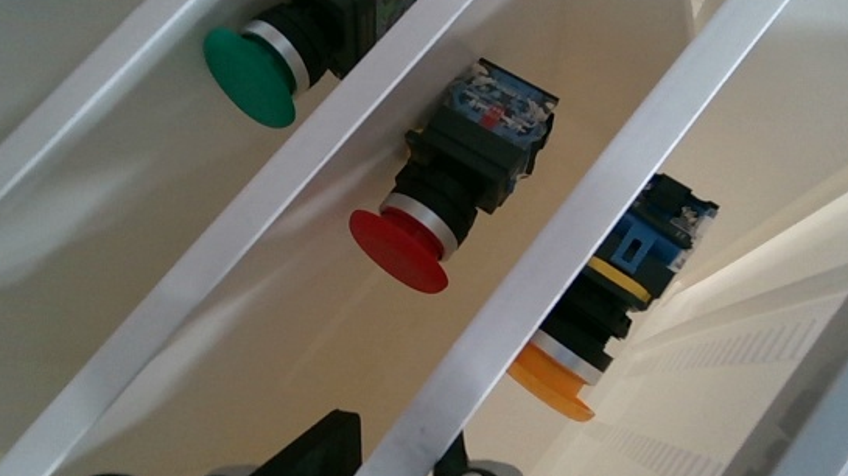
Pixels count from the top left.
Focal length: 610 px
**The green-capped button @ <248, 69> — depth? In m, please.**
0.199 metres

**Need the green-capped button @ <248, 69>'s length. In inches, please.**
1.5 inches

